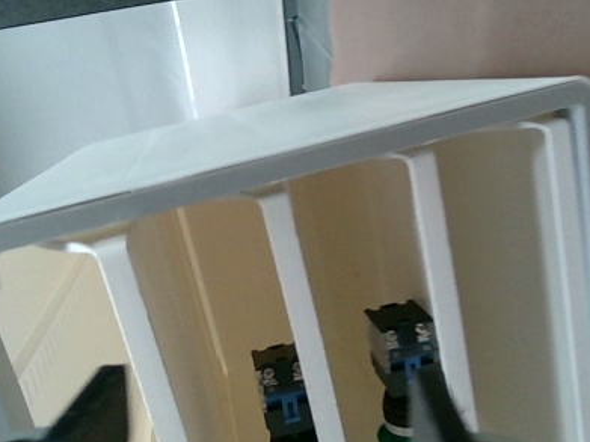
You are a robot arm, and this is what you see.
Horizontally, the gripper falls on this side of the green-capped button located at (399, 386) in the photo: left
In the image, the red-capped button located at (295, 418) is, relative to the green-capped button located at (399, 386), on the left.
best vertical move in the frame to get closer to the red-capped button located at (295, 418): down
